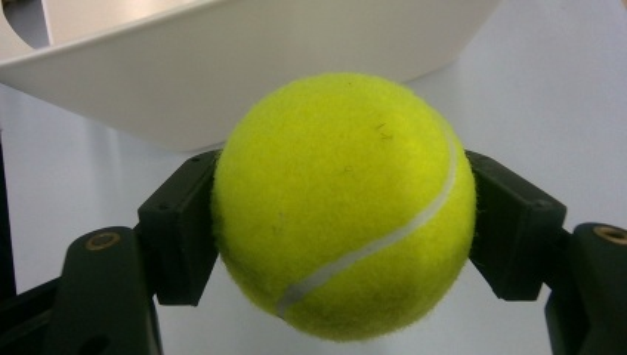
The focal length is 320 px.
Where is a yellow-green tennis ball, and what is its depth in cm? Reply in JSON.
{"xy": [342, 200], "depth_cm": 6.7}
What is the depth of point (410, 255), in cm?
6.5
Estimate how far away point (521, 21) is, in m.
0.25
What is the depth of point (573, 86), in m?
0.23
